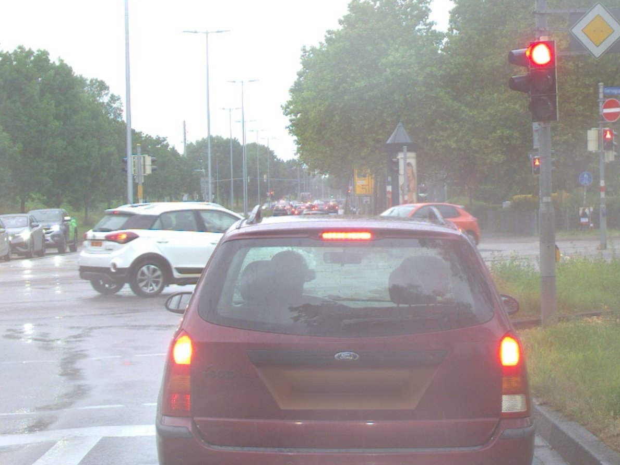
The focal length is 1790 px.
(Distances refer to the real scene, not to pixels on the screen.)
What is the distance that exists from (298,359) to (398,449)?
54cm

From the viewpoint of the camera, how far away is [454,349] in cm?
730

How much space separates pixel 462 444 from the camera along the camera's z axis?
7.25 metres

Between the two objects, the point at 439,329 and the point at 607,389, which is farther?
the point at 607,389

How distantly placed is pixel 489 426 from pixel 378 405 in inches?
18.2

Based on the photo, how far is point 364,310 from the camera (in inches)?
290

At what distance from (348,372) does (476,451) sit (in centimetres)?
61

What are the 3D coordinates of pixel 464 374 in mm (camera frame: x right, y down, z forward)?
(630, 577, 7308)

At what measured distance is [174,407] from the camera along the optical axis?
7.37 m

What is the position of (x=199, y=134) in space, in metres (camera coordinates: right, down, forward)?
(-0.45, -0.40, 7.34)

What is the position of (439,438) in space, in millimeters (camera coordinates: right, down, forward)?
(527, 831, 7271)

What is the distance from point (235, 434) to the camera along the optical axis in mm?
7304

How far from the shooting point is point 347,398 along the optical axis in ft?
23.9

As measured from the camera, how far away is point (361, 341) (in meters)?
7.38

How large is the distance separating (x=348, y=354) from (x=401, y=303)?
293 mm

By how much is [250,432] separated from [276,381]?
0.79 feet

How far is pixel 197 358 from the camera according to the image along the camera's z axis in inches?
313

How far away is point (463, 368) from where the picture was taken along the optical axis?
24.0 feet

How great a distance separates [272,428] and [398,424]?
1.69 feet

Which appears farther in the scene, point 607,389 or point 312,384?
point 607,389
